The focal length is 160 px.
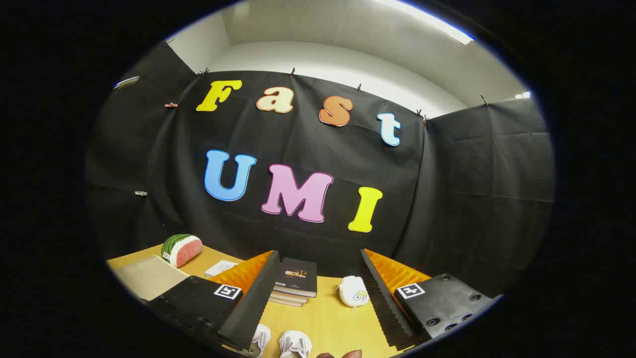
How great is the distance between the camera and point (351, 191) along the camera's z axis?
942 mm

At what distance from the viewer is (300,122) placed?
2.959ft

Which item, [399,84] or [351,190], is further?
[399,84]

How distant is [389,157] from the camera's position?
1000mm

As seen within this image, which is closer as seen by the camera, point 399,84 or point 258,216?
point 258,216

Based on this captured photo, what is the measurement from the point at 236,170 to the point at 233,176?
0.04 meters

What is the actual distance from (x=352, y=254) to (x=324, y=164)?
0.65m

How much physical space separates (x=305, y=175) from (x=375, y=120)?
652mm

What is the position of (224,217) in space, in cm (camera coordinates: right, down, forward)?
(-56.8, 21.5, 81.3)

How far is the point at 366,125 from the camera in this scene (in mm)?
985

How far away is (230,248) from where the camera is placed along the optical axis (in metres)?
0.80

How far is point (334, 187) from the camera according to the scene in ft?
3.04

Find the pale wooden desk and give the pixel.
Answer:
(328, 318)

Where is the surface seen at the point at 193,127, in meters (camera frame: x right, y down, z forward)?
(-0.888, -0.460, 0.789)

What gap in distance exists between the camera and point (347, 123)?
3.152 feet

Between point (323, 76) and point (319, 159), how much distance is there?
0.80 metres

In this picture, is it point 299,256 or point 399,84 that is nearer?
point 299,256

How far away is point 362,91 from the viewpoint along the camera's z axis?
999mm
